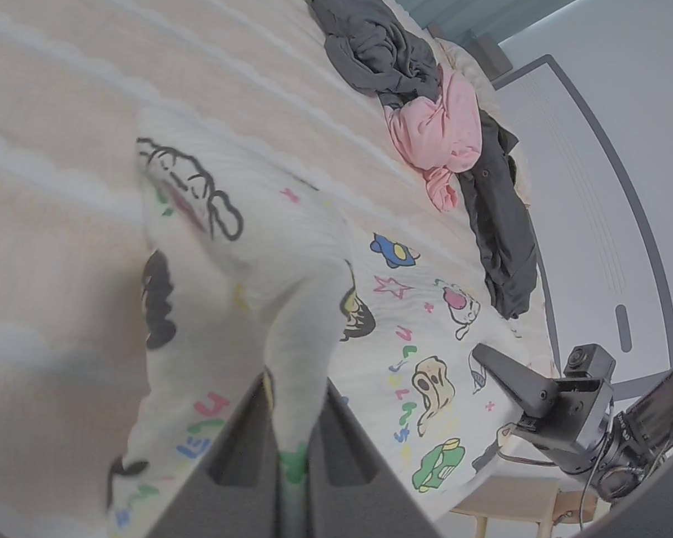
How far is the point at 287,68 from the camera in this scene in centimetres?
23.4

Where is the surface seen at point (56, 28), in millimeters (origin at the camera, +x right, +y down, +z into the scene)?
(-169, -145, 85)

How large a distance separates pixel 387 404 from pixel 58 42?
0.27 m

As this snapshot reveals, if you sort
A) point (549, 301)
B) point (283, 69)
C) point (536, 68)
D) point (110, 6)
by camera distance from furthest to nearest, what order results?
point (536, 68)
point (549, 301)
point (283, 69)
point (110, 6)

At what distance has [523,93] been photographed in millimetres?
1123

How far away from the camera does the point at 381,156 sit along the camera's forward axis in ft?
1.03

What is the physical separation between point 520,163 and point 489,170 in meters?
0.62

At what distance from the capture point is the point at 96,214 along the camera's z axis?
0.347ft

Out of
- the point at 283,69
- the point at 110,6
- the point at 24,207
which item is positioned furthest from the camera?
the point at 283,69

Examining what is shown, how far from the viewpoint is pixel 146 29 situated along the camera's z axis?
0.435 ft

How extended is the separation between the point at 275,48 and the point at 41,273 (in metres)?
0.28

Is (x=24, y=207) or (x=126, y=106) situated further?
(x=126, y=106)

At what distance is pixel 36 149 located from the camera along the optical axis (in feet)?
0.28

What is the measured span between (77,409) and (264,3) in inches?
15.64

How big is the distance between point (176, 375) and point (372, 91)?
1.267ft

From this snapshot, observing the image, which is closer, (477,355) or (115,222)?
(115,222)

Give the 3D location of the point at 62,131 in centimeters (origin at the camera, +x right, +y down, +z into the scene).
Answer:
(-13.7, -6.6, 9.4)

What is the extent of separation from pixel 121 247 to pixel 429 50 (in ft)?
1.65

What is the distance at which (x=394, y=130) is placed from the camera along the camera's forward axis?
1.144 ft

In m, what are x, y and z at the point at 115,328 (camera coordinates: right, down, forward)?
(-0.096, 0.030, 0.105)

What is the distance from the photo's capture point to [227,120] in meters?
0.17

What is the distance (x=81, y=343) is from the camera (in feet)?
0.30

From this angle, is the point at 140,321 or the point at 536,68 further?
the point at 536,68
